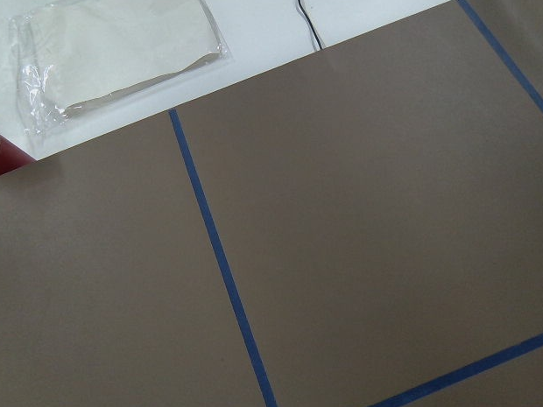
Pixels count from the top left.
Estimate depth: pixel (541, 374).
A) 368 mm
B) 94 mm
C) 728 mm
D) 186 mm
A) 368 mm
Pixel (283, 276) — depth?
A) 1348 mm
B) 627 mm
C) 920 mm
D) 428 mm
D) 428 mm
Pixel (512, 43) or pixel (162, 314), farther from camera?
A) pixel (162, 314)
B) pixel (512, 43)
B) pixel (512, 43)
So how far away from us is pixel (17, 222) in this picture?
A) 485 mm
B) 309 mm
A) 485 mm
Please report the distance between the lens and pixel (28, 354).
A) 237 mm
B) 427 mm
B) 427 mm
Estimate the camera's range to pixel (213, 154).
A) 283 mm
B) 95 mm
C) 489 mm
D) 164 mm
C) 489 mm
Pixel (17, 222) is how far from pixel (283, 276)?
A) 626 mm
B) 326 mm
B) 326 mm
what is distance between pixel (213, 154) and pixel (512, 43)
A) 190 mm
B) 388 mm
B) 388 mm
